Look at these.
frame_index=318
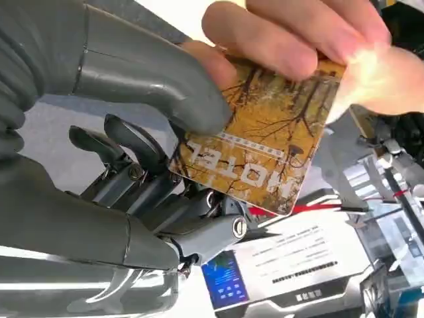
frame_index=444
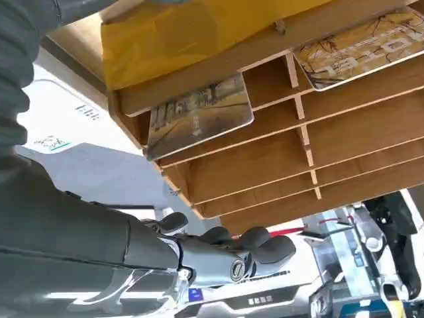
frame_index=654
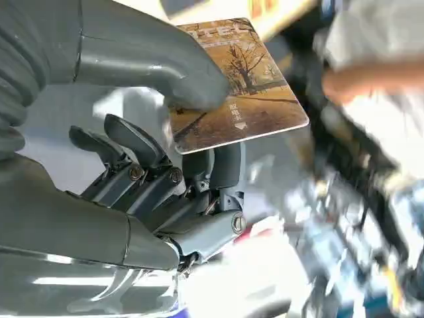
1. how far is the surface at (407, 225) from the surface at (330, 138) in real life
70cm
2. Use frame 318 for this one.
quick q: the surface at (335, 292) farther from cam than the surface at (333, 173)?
yep
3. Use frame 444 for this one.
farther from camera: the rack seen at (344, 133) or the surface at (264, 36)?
the rack seen at (344, 133)
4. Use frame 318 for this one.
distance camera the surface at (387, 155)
151cm
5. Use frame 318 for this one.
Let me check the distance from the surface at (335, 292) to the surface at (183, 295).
481cm
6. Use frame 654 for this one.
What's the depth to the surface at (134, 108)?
153cm
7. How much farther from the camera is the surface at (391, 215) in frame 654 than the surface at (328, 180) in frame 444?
141cm
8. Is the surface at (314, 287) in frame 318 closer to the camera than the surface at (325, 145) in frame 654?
nope
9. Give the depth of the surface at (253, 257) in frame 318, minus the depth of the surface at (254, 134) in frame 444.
767cm
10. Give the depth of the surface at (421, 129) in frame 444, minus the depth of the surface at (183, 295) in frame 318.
-315cm
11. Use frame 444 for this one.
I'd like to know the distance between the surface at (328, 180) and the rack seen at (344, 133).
4cm
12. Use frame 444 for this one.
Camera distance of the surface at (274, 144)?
23cm
